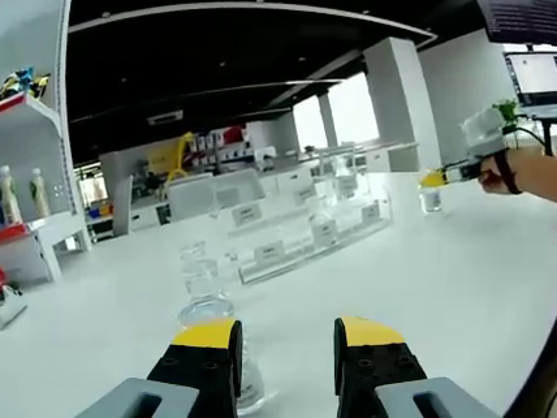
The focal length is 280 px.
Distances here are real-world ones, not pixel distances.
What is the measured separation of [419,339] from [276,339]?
0.14m

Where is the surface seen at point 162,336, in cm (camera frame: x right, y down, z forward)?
(-14.4, 16.1, 29.5)

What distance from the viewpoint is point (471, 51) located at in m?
3.44

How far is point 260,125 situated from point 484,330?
5894mm

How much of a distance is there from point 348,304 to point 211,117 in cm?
589.0

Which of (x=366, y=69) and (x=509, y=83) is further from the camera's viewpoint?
(x=366, y=69)

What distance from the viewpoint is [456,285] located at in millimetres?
260

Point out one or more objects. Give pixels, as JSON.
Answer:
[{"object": "monitor", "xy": [540, 74]}, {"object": "white display shelf", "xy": [22, 139]}]

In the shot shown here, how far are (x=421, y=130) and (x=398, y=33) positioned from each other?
5.878 ft

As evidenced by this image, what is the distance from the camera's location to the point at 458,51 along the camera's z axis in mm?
3681

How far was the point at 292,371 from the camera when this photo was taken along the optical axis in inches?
8.35

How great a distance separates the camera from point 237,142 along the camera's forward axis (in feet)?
18.82

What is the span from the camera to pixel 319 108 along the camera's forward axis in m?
5.54

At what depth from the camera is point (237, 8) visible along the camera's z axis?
258.8cm

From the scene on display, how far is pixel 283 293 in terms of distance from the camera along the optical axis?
14.26 inches

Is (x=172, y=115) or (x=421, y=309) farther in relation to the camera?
(x=172, y=115)

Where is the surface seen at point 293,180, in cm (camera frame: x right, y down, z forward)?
(15.1, -28.8, 277.1)

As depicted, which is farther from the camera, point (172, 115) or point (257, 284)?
point (172, 115)
